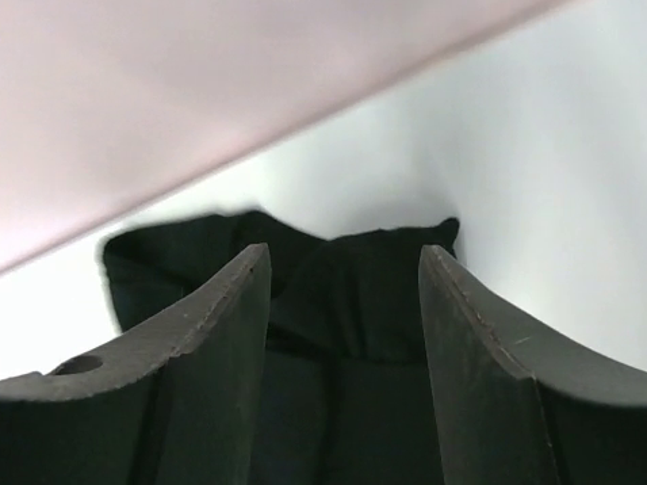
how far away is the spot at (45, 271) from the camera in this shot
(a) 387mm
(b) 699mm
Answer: a
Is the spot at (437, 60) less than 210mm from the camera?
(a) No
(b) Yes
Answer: a
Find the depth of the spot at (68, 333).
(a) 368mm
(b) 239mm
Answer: a
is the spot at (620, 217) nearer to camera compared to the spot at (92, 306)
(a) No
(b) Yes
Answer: b
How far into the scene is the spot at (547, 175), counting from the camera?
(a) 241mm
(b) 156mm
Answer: a
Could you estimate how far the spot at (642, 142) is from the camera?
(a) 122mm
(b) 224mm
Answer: b
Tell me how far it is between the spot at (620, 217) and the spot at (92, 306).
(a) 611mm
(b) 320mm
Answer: b
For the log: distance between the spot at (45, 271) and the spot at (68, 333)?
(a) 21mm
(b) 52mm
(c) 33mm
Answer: b
